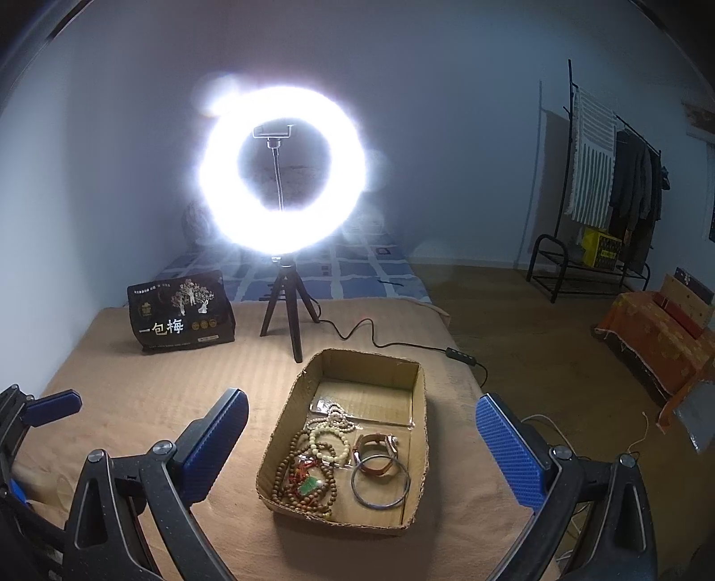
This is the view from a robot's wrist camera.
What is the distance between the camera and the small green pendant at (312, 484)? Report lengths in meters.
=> I'd estimate 0.286 m.
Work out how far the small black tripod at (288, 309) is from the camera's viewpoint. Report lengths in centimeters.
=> Around 50.2 cm.
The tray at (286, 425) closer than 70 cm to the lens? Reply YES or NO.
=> YES
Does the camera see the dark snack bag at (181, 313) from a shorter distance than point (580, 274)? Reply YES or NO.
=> YES
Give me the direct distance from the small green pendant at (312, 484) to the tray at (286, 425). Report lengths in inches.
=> 3.3 in or so.
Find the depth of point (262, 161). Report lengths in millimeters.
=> Depth: 1129 mm.
